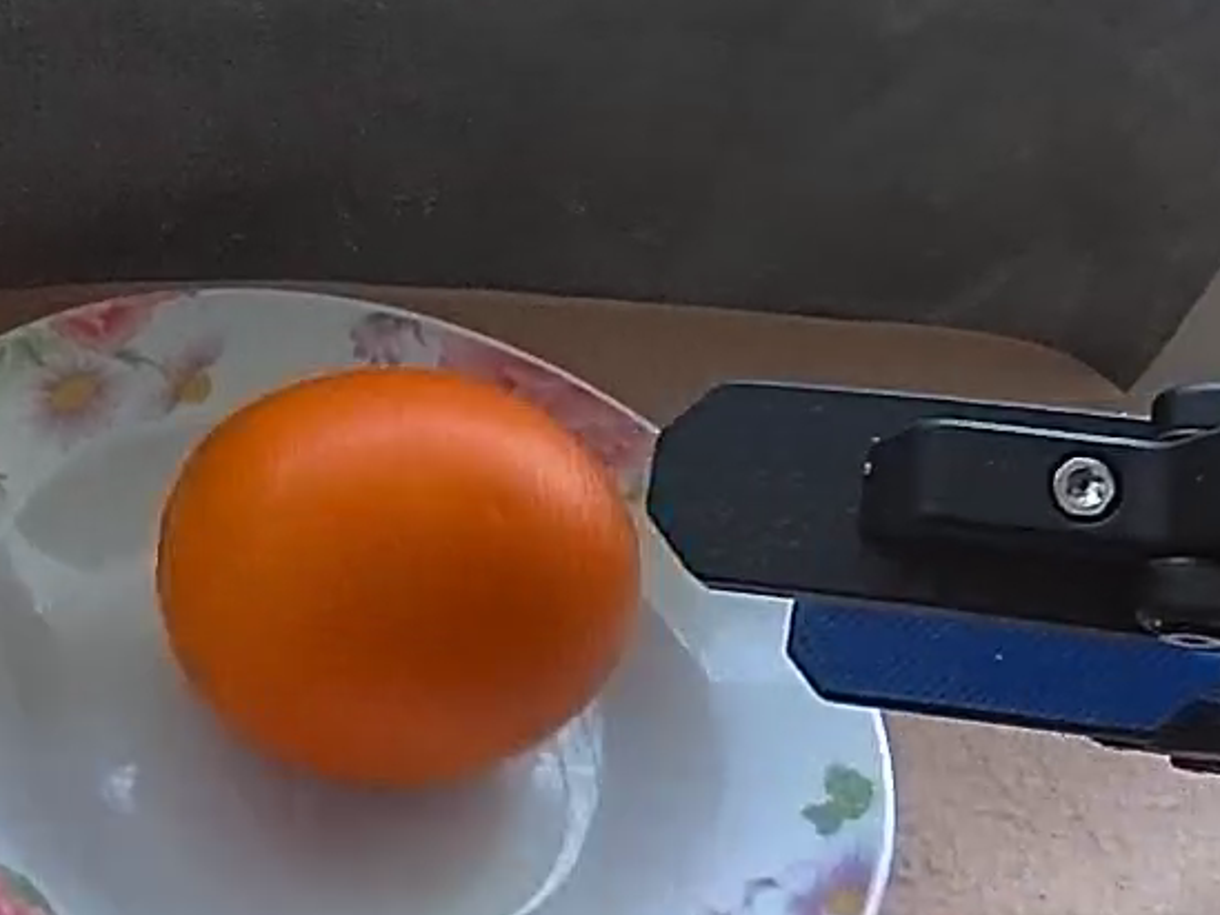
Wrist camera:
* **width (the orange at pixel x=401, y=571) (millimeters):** 69
